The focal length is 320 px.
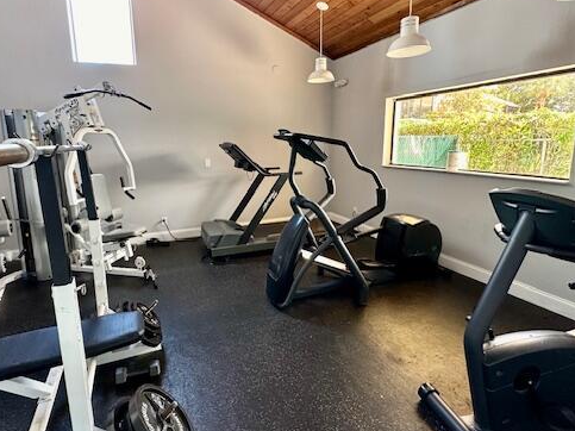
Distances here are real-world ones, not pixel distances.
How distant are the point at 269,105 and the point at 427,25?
2.18 m

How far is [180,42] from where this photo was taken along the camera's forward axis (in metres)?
3.82

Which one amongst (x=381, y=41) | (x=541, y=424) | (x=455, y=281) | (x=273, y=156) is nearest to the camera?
(x=541, y=424)

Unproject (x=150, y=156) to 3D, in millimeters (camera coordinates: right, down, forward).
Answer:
(-1810, -779, 3945)

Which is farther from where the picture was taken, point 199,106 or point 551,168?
point 199,106

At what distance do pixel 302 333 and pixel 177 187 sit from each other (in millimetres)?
2759

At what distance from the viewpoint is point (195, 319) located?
245 centimetres

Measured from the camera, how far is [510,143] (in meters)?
2.96

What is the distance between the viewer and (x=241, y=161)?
3.68m

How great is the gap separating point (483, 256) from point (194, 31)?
4.15 m

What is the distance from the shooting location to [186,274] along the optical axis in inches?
128

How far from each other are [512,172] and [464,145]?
1.70ft

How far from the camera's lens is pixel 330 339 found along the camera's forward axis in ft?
7.55

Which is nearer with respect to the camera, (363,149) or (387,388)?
(387,388)

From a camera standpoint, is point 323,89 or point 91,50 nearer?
point 91,50

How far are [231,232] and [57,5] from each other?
127 inches

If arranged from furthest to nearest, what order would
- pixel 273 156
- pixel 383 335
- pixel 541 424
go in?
pixel 273 156 → pixel 383 335 → pixel 541 424

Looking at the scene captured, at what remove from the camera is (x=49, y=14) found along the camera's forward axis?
10.1ft

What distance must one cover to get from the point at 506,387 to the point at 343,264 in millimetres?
1733

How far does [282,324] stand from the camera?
96.4 inches

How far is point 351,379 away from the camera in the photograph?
1.96 meters

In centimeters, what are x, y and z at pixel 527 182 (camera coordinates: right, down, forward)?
(192, -28, 279)

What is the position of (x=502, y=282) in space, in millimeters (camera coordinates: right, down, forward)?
(870, 267, 1436)
